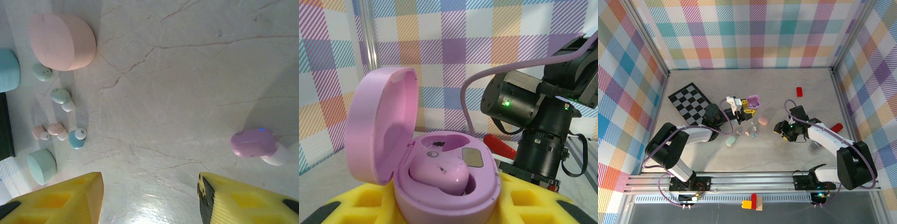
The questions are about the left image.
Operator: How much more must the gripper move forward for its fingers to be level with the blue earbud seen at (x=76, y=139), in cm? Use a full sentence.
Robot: Looking down the gripper's axis, the fingertips are behind the blue earbud seen at (x=76, y=139) by 9.7 cm.
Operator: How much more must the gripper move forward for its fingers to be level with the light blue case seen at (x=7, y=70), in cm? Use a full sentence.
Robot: Looking down the gripper's axis, the fingertips are behind the light blue case seen at (x=7, y=70) by 15.0 cm.
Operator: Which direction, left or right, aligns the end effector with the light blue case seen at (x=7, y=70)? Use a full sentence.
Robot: To center on the light blue case seen at (x=7, y=70), the arm must translate left.
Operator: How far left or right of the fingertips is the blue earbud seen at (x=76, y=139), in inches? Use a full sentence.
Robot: Seen from the wrist camera, the blue earbud seen at (x=76, y=139) is offset from the fingertips by 3.1 in left.
